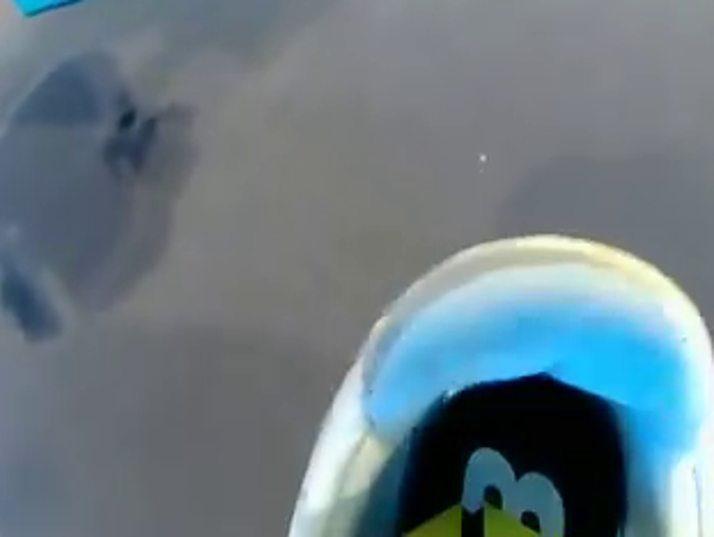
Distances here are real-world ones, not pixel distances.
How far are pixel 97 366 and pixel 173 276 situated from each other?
0.173ft

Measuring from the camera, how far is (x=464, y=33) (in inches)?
9.23

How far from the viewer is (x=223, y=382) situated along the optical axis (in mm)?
176

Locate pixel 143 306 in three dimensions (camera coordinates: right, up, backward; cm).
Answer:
(-9.4, -1.3, -19.6)

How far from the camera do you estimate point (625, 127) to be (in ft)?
0.645

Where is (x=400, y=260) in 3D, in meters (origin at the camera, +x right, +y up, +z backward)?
(0.017, 0.003, -0.184)

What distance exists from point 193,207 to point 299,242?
0.189 feet

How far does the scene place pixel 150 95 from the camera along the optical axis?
0.254 metres

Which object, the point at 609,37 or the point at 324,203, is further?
the point at 609,37

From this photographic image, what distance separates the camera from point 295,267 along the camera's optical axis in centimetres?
19.0

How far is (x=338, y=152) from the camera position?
210mm

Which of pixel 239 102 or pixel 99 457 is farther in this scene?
pixel 239 102

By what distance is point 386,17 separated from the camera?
24.8 centimetres

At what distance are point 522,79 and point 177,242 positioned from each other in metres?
0.177

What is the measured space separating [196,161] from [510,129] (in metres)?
0.147

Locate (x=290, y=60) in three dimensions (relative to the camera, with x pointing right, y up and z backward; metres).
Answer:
(-0.040, 0.111, -0.243)

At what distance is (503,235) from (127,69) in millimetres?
258

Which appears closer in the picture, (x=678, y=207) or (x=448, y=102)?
(x=678, y=207)

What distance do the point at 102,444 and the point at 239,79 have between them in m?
0.188

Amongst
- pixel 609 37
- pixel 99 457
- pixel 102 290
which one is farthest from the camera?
pixel 609 37

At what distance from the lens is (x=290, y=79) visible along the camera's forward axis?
0.236 metres

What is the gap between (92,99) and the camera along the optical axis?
267 millimetres

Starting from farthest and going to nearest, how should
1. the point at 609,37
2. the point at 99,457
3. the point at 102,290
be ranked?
the point at 609,37 > the point at 102,290 > the point at 99,457
